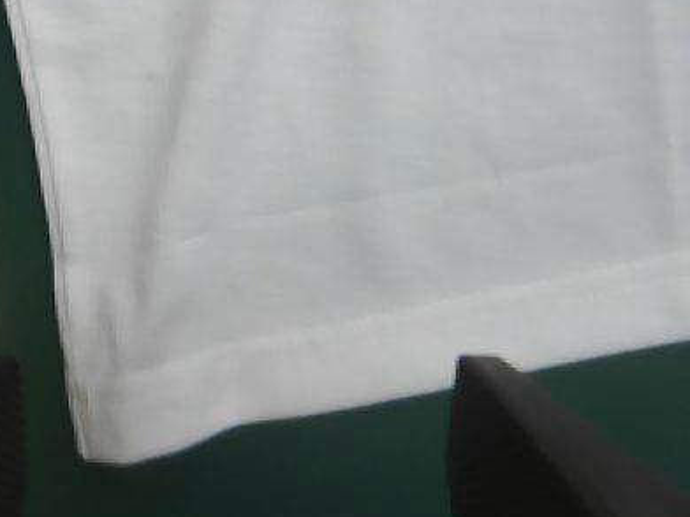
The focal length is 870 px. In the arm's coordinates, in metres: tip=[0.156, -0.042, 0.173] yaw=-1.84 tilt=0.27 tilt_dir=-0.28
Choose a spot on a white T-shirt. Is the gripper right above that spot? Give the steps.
White T-shirt: at (403, 90)
Going straight down, the gripper lands at: (237, 276)
Gap right in the image ≈ 0.042 m
Gap up in the image ≈ 0.046 m
Image right, in the arm's axes = (cos(yaw), sin(yaw)) = (cos(-1.84), sin(-1.84)) = (-0.266, -0.964)
Image up, in the arm's axes = (-sin(yaw), cos(yaw)) = (0.964, -0.266)
Move = gap right × image right + gap up × image up = 0.042 × (-0.266, -0.964) + 0.046 × (0.964, -0.266) = (0.033, -0.053) m
Target = tip + move = (0.156, -0.042) + (0.033, -0.053) = (0.189, -0.095) m
Length of the move = √(0.033² + (-0.053)²) = 0.062 m
Lined up (within 0.02 m)? 0.062 ≥ 0.02, so no
